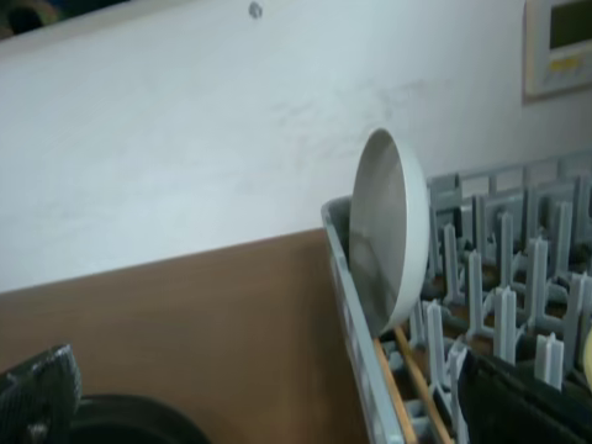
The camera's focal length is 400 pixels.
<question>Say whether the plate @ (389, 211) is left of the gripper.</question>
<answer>No.</answer>
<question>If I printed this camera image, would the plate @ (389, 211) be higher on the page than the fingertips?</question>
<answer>Yes.</answer>
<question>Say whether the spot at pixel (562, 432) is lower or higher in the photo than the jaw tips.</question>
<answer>Lower.</answer>
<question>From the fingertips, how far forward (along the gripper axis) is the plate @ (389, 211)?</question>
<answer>28.5 cm.</answer>
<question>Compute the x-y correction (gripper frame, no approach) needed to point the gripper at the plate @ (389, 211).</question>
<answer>11.6 cm to the right and 8.1 cm down.</answer>
